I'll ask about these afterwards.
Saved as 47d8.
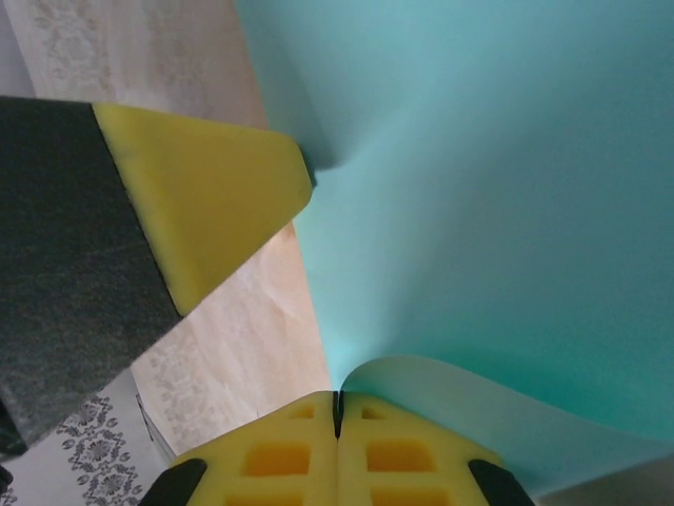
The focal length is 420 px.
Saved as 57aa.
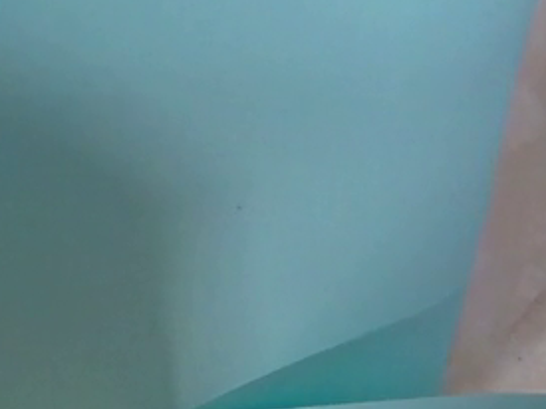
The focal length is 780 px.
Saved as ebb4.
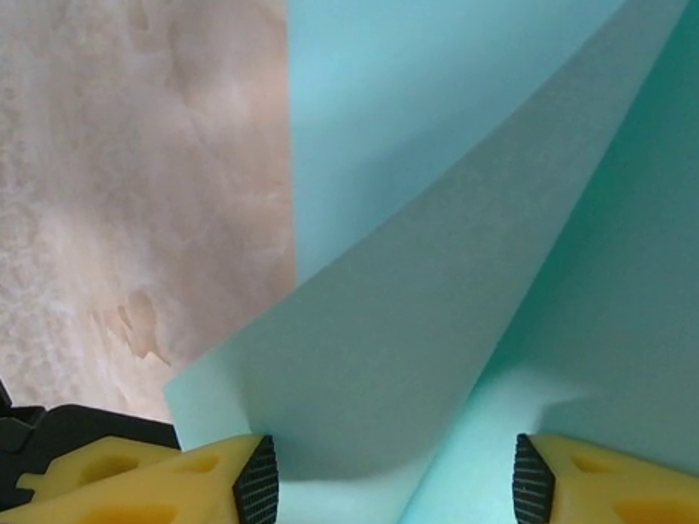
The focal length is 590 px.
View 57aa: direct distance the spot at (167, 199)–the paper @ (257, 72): 0.018 metres
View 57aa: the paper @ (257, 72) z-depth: 0.088 metres
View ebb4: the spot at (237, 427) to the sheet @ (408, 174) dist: 0.051 metres
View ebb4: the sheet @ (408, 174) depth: 0.103 metres
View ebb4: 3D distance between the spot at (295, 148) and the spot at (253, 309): 0.049 metres
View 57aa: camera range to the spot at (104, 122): 0.074 metres
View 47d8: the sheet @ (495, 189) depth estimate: 0.065 metres
